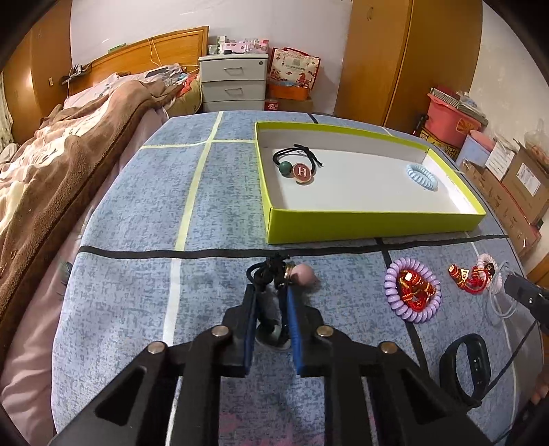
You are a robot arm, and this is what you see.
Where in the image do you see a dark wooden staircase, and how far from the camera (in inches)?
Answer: I can't tell, because I don't see any dark wooden staircase.
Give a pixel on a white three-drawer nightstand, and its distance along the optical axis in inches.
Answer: 233,82, 37.9 inches
